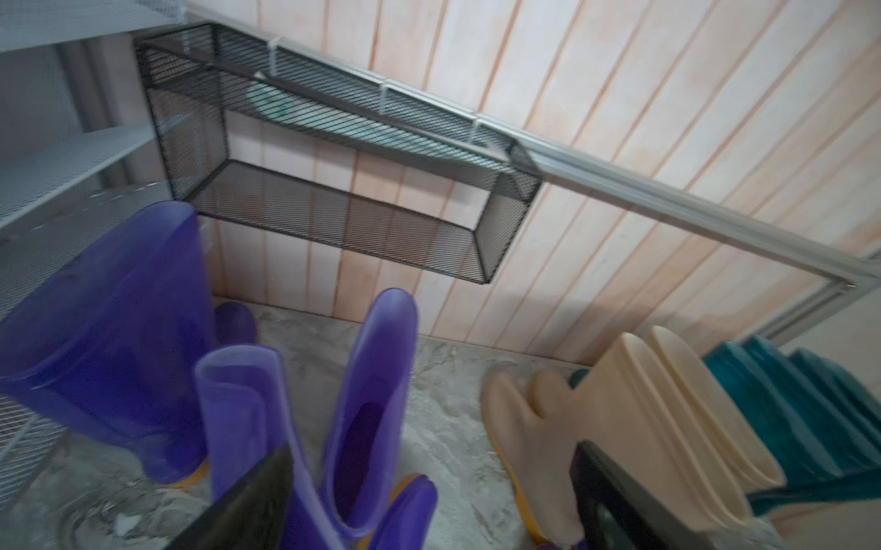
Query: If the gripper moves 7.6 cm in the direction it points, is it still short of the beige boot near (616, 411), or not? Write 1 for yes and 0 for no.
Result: 1
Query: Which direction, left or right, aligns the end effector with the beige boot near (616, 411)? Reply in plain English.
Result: To grasp the beige boot near (616, 411), the jaws have to slide right.
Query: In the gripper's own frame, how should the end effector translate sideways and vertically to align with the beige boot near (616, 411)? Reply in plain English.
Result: Aligning the claw with the beige boot near (616, 411) in the tool frame takes 19.5 cm right and 17.5 cm down.
